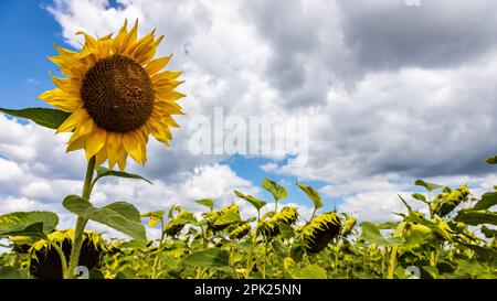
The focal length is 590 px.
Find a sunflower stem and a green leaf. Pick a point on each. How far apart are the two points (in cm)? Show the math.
Sunflower stem: at (81, 223), depth ~ 91.1 cm
Green leaf: at (109, 215), depth ~ 83.1 cm
Difference across the image ~ 6.7 cm
Depth difference = 91.1 - 83.1 = 8.0 cm
Straight-line distance = sqrt(difference across the image**2 + depth difference**2) = sqrt(6.7**2 + 8.0**2) = 10.4 cm
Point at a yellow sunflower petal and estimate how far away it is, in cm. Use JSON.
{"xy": [62, 99], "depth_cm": 107.0}
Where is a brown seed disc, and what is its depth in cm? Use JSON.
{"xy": [117, 94], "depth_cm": 106.7}
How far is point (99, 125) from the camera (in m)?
1.10
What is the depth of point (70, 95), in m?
1.08
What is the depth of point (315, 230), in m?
1.14
